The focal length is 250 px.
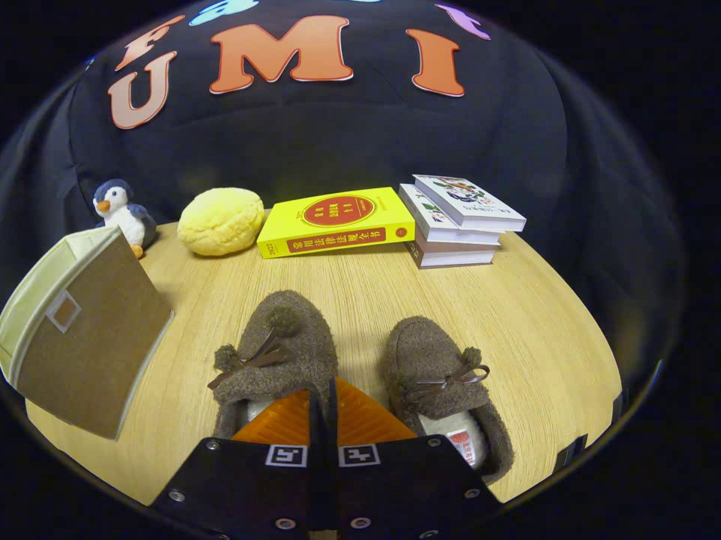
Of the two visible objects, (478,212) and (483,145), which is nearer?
(478,212)

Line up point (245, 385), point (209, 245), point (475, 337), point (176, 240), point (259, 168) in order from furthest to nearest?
point (259, 168), point (176, 240), point (209, 245), point (475, 337), point (245, 385)

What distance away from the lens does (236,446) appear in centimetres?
5.5

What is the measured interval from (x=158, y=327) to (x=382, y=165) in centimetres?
63.8

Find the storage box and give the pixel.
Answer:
(81, 337)

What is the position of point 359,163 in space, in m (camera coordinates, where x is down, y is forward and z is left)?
(-0.318, 0.591, -0.006)

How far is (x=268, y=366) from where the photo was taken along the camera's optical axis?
0.409ft

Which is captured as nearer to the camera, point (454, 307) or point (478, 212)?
point (454, 307)

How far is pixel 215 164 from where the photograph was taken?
1.715ft

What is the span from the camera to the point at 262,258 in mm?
400

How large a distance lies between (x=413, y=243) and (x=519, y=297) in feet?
0.682

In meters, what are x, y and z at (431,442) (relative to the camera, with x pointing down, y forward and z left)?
(0.070, 0.065, -0.029)

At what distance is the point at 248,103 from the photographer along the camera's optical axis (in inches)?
16.52

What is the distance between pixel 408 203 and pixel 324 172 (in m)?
0.246

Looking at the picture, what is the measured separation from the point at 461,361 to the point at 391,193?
41.6cm

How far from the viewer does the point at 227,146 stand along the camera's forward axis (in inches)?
19.49

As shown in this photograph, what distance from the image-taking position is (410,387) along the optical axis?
16.2 cm

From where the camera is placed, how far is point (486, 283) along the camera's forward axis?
0.357 meters
